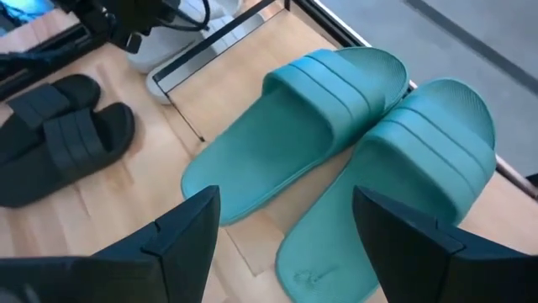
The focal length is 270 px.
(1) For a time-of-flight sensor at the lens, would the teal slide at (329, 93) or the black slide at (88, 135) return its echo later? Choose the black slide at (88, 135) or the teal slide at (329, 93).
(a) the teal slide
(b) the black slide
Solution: (b)
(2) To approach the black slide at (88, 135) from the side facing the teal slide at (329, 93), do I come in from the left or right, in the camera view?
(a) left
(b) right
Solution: (b)
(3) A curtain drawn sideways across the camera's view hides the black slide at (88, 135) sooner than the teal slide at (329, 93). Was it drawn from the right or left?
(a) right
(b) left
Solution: (b)
